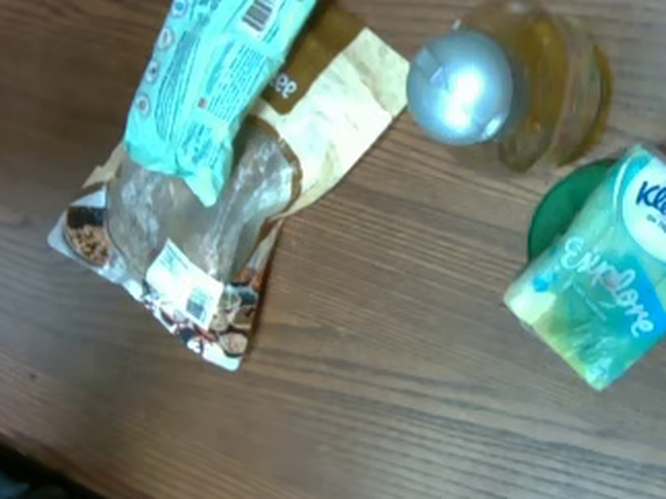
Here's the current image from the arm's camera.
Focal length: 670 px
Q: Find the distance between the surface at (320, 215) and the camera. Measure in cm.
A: Close to 40.3 centimeters.
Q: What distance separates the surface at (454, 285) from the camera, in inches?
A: Approximately 14.4 inches.
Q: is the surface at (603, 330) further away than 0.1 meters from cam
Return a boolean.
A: true
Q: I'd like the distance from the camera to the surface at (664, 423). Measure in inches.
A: About 12.6 inches from the camera.
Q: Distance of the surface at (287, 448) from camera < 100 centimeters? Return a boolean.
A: true
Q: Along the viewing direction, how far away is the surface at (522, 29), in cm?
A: The surface at (522, 29) sits about 20.1 centimeters away.
